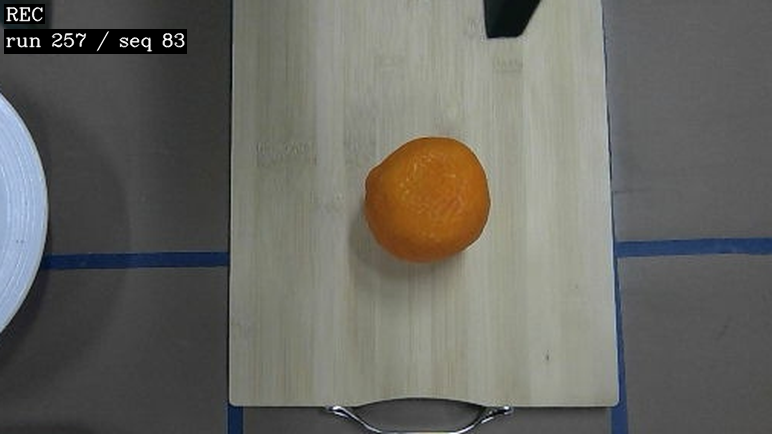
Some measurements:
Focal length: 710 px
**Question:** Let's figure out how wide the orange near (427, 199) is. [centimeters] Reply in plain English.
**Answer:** Just about 7.3 cm.

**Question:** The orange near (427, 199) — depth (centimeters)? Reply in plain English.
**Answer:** Somewhere near 38.9 cm.

